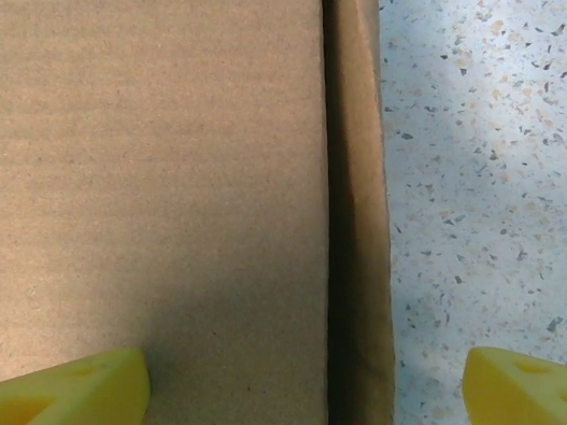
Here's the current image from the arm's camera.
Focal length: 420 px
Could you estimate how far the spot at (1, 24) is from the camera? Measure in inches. It's 4.2 inches away.
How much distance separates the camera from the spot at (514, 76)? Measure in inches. The depth is 5.7 inches.
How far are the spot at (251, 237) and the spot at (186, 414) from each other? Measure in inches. 1.7 inches or so.
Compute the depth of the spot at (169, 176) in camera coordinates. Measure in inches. About 4.0 inches.
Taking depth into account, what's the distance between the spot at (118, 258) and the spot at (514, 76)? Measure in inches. Estimated: 5.6 inches.
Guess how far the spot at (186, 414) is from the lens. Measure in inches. Looks like 3.8 inches.
